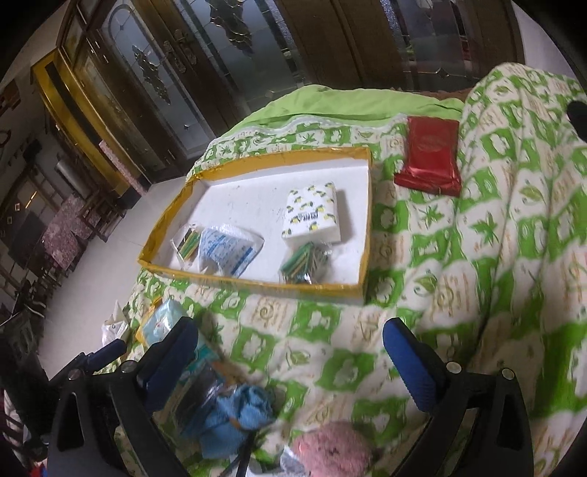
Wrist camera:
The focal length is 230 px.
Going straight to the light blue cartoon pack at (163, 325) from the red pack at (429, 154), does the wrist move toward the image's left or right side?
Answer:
left
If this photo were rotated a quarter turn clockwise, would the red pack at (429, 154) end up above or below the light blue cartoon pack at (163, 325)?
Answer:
below
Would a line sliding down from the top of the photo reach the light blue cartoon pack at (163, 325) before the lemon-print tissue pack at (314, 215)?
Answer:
no
